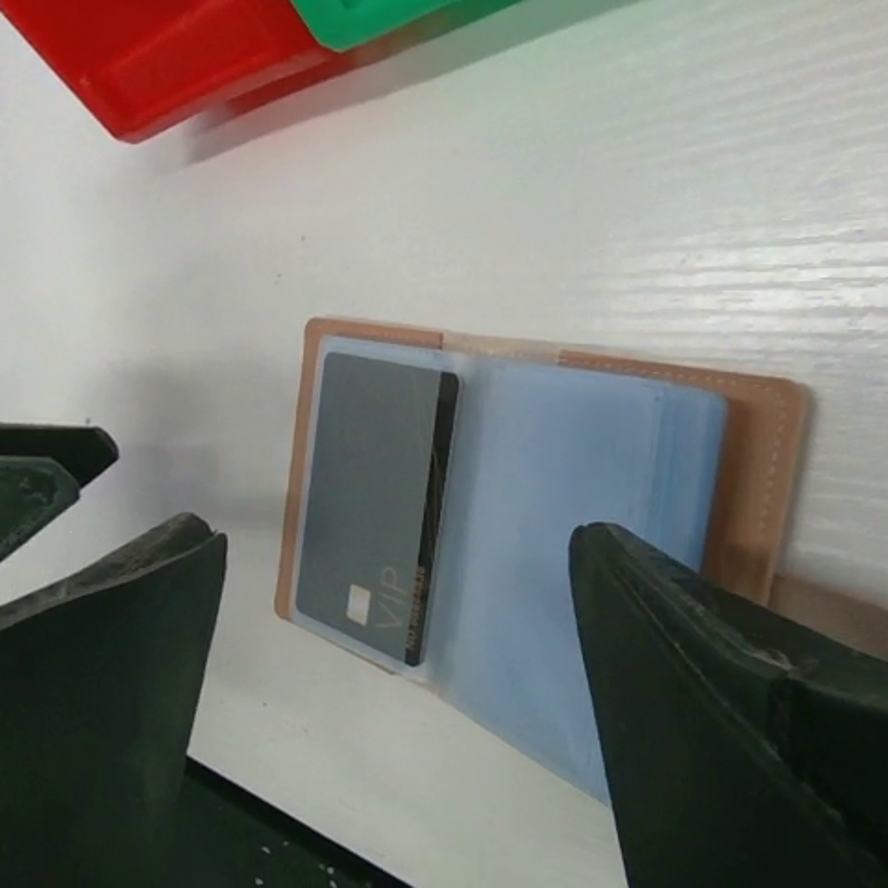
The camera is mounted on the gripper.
Operator: Determine the axial distance between the fingertips and the black VIP card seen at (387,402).
Robot: 3.2in
Operator: The distance from the gripper fingertips to the wallet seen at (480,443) is what?
Robot: 2.8in
